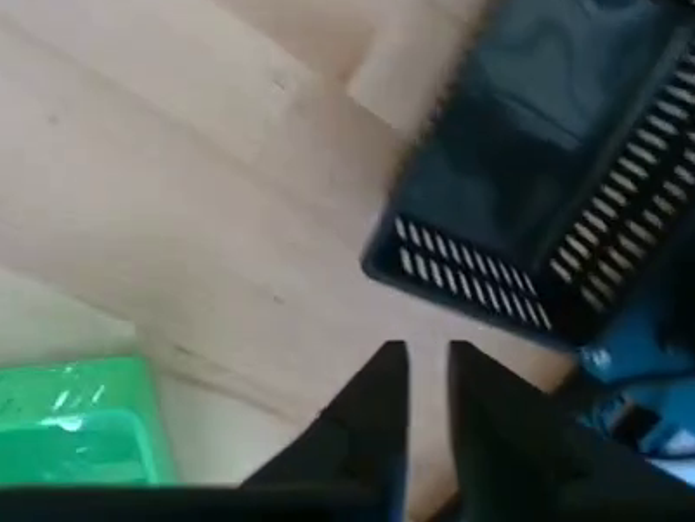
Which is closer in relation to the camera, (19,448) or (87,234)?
(87,234)

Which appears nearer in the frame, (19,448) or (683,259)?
(683,259)

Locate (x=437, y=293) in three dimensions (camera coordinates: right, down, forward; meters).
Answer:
(0.035, 0.013, 0.217)

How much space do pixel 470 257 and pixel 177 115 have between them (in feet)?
0.444

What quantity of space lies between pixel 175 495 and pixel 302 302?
0.221 meters

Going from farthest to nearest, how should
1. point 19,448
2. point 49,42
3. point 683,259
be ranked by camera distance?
point 19,448, point 683,259, point 49,42

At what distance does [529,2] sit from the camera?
0.711 feet

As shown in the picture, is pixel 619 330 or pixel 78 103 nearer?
pixel 78 103

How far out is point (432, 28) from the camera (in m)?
0.209

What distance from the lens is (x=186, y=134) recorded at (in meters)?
0.223

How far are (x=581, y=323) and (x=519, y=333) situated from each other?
1.49 inches

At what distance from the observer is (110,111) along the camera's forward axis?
21.8 cm

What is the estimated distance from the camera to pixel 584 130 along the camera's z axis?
0.785ft

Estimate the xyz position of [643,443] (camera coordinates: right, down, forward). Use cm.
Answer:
(16.5, 10.1, 30.1)

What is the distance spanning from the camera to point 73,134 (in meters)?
0.221

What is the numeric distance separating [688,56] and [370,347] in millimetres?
187

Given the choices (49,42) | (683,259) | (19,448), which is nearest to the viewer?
(49,42)

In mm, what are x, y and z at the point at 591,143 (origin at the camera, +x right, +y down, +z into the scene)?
(107, -52, 242)

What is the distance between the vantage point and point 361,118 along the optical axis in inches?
8.75

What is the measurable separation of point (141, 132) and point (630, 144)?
203 mm

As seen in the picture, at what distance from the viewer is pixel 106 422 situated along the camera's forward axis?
283 millimetres

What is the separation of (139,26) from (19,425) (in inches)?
6.05

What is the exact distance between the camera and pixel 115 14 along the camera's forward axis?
0.204 m
